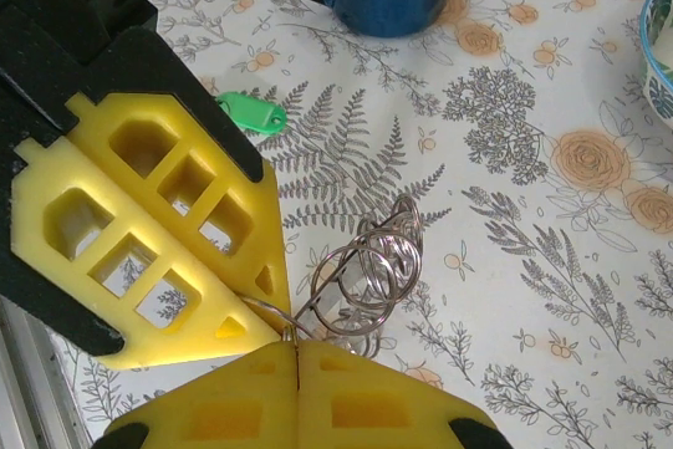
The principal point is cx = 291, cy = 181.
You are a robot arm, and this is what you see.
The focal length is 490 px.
Query: Tell me the x, y and z of the green key as seen from the camera, in centimetres, with x right, y down, z forward.
Result: -1.9, -4.1, 30.9
